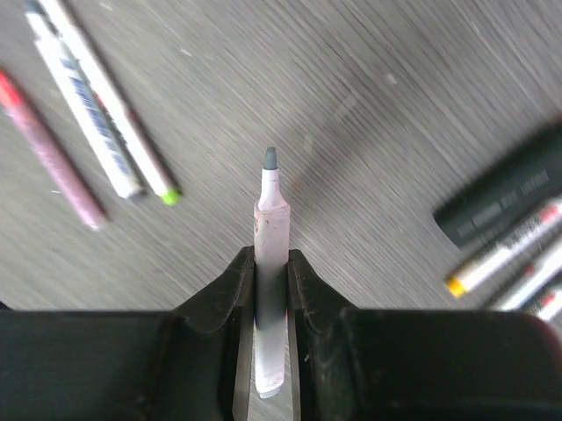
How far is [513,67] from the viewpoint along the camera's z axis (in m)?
0.161

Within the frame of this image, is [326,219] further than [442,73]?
Yes

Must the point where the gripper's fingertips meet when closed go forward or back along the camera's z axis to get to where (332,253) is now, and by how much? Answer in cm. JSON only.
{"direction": "forward", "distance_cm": 5.7}

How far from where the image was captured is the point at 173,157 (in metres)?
0.195

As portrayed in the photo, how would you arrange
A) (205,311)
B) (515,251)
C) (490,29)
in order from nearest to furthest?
(205,311)
(490,29)
(515,251)

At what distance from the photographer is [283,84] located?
175 millimetres

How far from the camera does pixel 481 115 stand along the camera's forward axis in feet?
0.558

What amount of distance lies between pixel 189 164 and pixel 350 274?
0.116m

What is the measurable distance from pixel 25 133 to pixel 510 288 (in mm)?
289

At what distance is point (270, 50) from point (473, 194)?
0.415 ft

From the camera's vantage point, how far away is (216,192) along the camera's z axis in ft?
0.656

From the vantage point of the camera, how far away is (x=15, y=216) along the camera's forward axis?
0.221 meters

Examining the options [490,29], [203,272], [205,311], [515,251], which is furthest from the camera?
[203,272]

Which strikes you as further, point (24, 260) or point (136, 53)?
point (24, 260)

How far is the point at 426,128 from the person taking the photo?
17.5 cm

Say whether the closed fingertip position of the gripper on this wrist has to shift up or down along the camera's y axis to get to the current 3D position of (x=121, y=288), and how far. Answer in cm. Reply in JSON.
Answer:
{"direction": "down", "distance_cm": 3.3}

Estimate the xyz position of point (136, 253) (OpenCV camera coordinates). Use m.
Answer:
(-0.090, 0.025, 0.221)

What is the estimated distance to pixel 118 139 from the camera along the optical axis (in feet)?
0.631

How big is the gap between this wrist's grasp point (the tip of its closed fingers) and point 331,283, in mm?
79

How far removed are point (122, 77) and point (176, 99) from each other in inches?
1.22

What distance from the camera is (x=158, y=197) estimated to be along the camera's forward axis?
20.5 cm

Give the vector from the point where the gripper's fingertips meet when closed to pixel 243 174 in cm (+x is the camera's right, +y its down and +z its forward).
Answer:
(-1.6, -4.0, 4.5)

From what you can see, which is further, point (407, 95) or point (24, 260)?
point (24, 260)

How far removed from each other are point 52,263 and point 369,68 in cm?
23.2

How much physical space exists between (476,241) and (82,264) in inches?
9.65

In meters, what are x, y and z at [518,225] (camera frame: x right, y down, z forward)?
(0.127, 0.006, 0.179)

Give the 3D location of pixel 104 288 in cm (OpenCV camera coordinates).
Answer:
(-11.8, 5.1, 23.5)
